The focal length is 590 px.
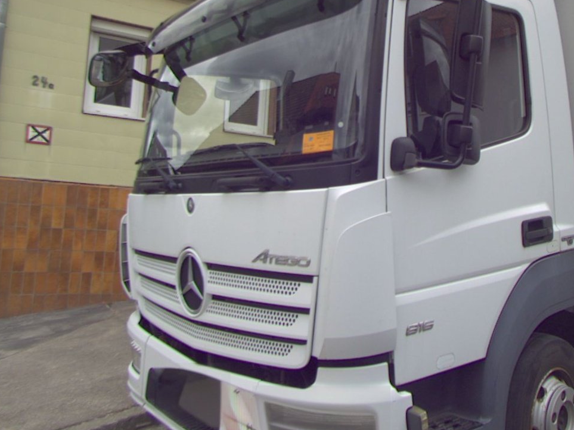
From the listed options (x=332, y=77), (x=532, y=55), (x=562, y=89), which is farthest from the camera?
(x=332, y=77)

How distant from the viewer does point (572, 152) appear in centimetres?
290

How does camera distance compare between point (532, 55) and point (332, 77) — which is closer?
point (532, 55)

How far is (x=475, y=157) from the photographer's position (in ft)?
8.07

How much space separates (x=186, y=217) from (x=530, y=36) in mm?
1895

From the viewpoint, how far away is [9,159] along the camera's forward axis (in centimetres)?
702

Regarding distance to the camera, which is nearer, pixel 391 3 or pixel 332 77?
pixel 391 3

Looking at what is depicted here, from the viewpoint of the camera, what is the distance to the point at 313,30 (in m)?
4.07

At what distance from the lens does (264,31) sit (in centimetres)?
314

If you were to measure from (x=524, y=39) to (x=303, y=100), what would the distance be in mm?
1945

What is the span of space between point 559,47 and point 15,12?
20.3 feet

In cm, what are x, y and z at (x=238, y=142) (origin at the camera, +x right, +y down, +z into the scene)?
(-21, -31, 260)

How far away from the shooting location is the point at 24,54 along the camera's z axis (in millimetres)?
7018

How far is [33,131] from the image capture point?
7.12 meters

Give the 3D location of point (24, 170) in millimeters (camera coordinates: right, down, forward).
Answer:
(-2974, -509, 7093)

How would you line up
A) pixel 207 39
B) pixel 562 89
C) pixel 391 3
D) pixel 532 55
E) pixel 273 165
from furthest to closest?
1. pixel 207 39
2. pixel 562 89
3. pixel 532 55
4. pixel 273 165
5. pixel 391 3

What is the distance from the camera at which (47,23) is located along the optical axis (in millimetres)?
7129

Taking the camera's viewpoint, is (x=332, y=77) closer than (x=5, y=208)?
Yes

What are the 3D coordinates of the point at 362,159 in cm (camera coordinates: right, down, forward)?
(28, -19, 215)

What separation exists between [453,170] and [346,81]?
1.93 metres

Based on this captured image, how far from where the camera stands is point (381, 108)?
84.8 inches

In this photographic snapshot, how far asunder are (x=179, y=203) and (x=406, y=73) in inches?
54.9

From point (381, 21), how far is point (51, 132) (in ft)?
19.2
